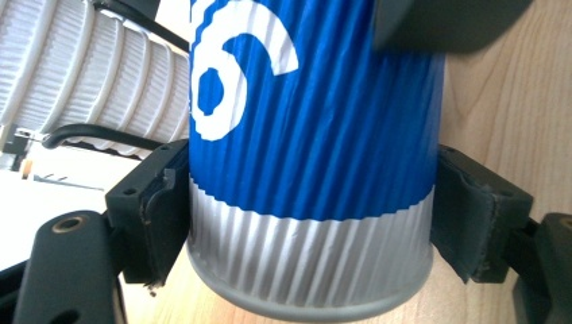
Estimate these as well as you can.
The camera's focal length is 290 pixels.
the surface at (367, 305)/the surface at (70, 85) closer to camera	The surface at (367, 305)
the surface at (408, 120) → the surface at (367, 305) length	45 mm
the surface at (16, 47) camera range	127 mm
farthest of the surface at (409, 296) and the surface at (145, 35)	The surface at (145, 35)
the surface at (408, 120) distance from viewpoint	64 mm
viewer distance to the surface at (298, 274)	67 mm
